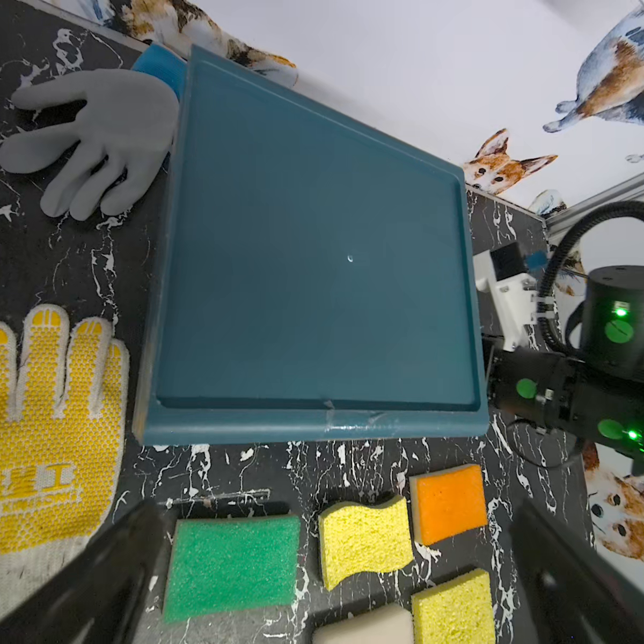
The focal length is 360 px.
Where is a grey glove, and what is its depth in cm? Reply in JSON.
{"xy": [124, 126], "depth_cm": 35.4}
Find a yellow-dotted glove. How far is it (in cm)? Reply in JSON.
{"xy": [27, 506], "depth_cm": 26.6}
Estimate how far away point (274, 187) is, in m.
0.19
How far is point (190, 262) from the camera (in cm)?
15.7
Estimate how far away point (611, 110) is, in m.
0.54
